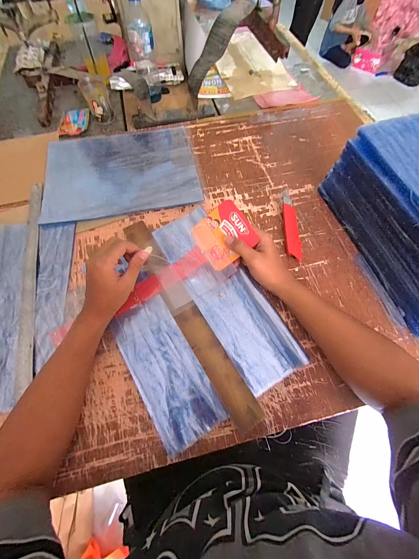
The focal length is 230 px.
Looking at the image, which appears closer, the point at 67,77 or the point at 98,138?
the point at 98,138

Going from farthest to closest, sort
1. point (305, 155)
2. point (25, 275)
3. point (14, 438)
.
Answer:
point (305, 155)
point (25, 275)
point (14, 438)

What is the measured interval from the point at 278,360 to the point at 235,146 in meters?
0.56

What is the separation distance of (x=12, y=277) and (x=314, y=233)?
633 millimetres

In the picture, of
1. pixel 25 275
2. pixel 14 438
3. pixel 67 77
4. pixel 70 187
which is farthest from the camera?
pixel 67 77

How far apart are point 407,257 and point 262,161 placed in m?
0.40

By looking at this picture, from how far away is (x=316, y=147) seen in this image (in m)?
0.62

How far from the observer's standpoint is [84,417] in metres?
0.36

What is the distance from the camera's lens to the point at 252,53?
0.88 meters

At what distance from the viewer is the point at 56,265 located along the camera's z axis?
46.0 centimetres

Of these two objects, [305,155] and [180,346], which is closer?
[180,346]

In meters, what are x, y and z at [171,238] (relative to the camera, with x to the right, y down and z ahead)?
(-0.079, -0.086, 0.472)

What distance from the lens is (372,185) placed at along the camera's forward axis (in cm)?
41.1

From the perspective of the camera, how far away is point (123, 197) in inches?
20.92

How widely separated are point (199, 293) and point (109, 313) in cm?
16.2

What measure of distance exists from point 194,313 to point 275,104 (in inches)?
28.36

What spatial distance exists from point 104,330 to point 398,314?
53.7cm

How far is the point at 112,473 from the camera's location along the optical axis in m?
0.34

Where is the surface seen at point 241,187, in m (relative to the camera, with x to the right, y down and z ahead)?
(0.078, -0.225, 0.554)

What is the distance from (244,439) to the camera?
1.164ft

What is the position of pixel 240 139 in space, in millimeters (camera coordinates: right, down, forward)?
(87, -392, 628)

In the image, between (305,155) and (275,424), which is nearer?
(275,424)

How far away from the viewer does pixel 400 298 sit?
413 mm
